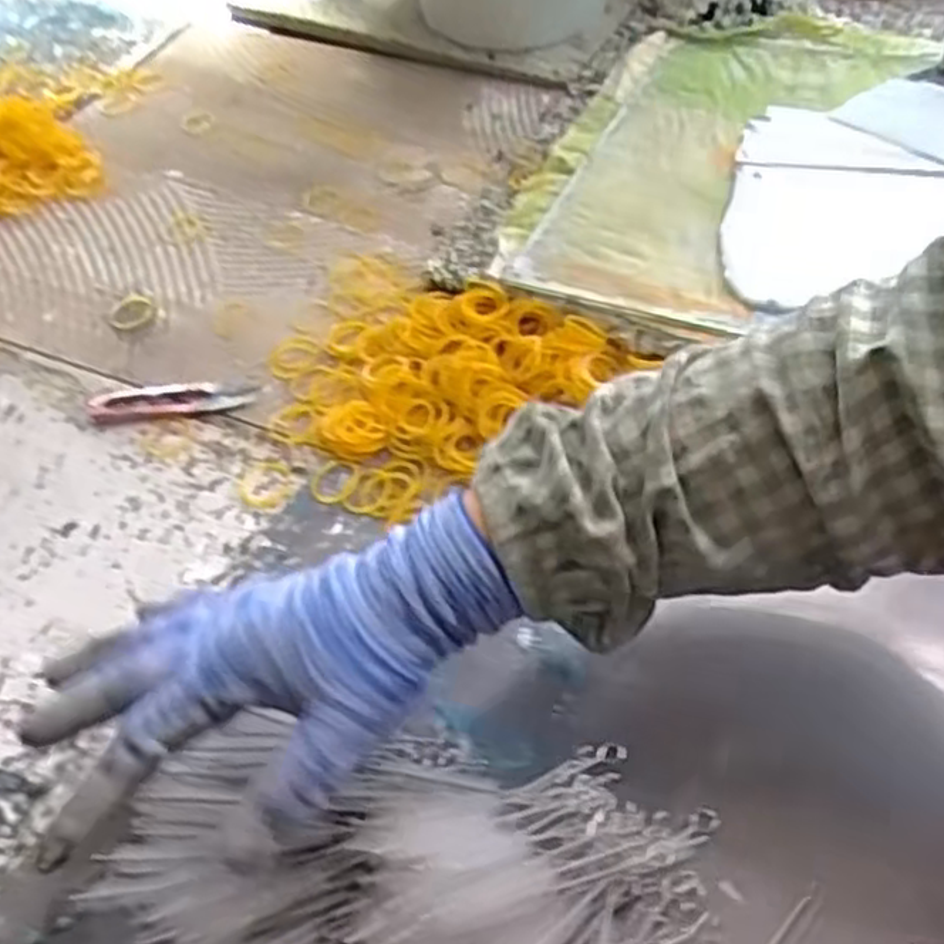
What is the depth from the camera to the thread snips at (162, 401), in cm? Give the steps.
Opposite edges: (87, 410), (258, 393)
Real size across the view ≈ 10.6 cm
Apparent size = √((258 - 87)² + (410 - 393)²) = 172 px
Focal length ≈ 960 px
Depth = focal length · real size / apparent size = 960 · 10.6 / 172 = 59.2 cm
